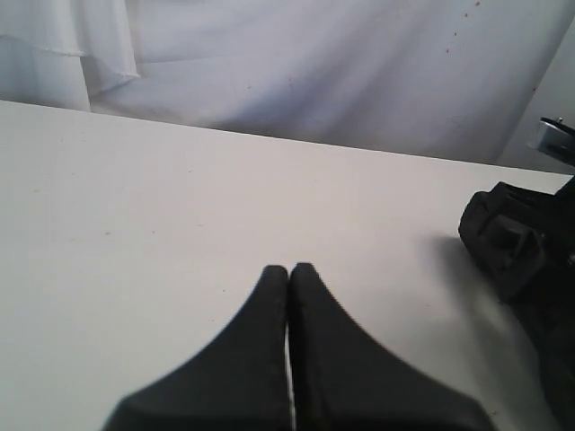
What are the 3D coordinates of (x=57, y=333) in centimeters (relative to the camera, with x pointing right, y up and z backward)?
(-16.9, -10.2, -33.0)

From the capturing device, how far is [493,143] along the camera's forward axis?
0.891 m

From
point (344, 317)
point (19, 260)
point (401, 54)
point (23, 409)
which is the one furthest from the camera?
point (401, 54)

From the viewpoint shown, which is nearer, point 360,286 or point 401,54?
point 360,286

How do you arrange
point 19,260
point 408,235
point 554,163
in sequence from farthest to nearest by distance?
point 554,163 → point 408,235 → point 19,260

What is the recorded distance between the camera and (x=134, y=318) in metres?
0.351

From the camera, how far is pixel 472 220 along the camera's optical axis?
441mm

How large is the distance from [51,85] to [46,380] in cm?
59.6

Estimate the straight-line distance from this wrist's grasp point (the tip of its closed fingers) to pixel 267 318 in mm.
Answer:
35

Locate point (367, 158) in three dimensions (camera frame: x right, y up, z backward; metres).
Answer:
(0.122, 0.056, -0.666)

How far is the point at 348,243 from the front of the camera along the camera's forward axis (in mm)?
472

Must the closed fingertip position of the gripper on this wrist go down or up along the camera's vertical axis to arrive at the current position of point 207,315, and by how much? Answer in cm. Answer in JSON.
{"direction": "down", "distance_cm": 6.6}

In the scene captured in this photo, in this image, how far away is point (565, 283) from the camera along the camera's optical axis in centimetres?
34.5

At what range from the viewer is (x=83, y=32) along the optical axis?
73.8 centimetres

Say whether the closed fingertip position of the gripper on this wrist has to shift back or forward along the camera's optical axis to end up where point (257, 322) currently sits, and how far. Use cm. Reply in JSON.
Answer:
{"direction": "back", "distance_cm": 3.5}

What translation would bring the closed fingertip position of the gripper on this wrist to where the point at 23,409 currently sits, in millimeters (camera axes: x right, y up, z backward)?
(-166, -102, -159)

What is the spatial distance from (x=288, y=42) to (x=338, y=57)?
91 mm

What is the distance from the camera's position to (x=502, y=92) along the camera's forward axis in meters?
0.833

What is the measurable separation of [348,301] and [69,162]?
37.6 centimetres

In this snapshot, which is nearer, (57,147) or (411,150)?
(57,147)

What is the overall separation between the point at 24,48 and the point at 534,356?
2.662 feet

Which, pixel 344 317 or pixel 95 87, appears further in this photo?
pixel 95 87

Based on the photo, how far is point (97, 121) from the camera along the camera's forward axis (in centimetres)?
65.8

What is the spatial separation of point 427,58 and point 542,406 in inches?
24.29

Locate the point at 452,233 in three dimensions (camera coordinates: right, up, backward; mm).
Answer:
(193, -44, -517)

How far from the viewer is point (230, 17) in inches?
29.37

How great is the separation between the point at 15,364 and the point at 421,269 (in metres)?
0.355
